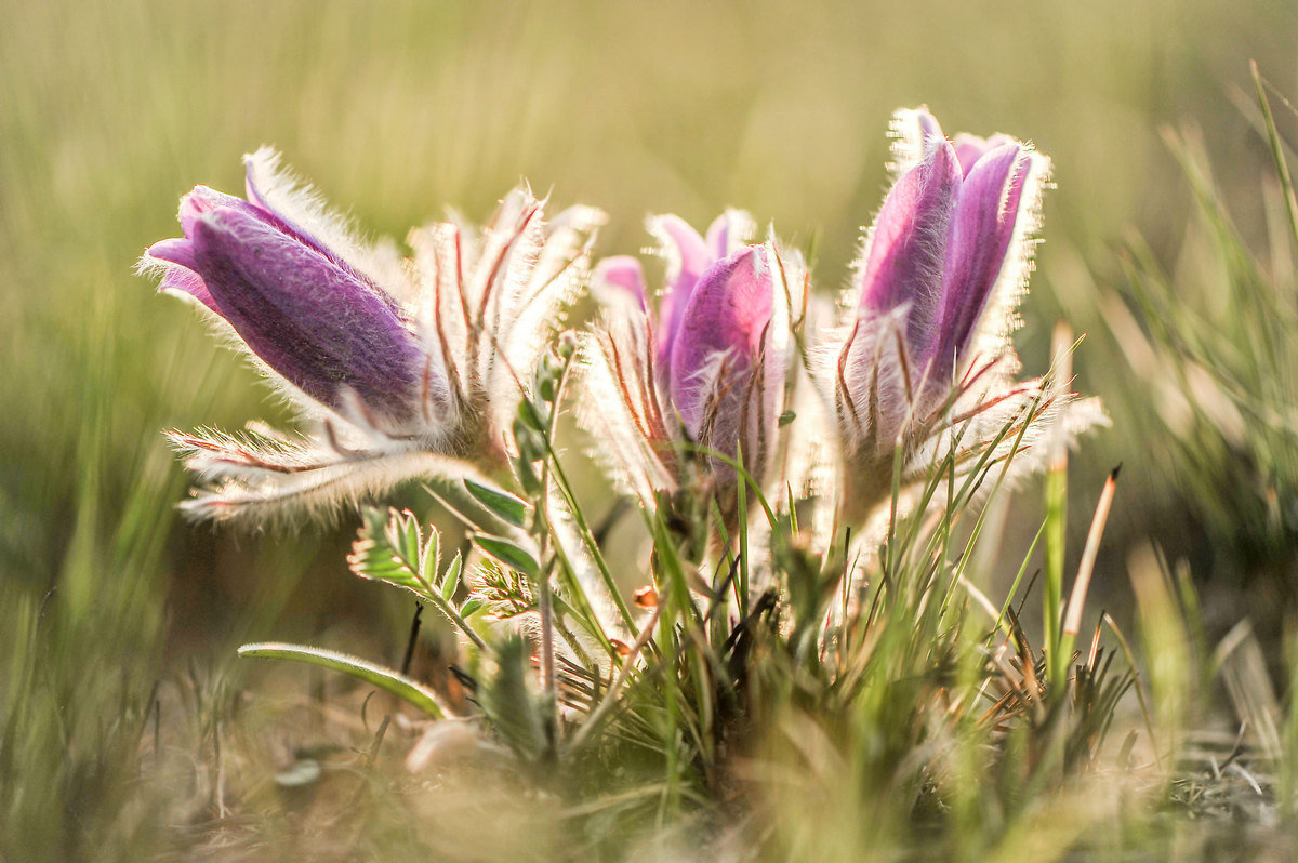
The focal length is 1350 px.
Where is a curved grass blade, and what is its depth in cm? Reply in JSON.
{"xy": [353, 669], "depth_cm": 17.5}
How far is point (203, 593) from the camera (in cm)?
24.4
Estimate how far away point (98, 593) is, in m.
0.196
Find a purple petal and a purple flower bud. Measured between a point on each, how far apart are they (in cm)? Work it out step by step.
Purple petal: pixel (979, 247), depth ~ 17.9 cm
Purple flower bud: pixel (935, 286), depth ~ 18.0 cm
Difference in the image plane ~ 0.8 cm
Depth difference = 18.0 - 17.9 = 0.1 cm
Distance = sqrt(difference in the image plane**2 + depth difference**2) = sqrt(0.8**2 + 0.1**2) = 0.8 cm
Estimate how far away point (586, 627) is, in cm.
18.6
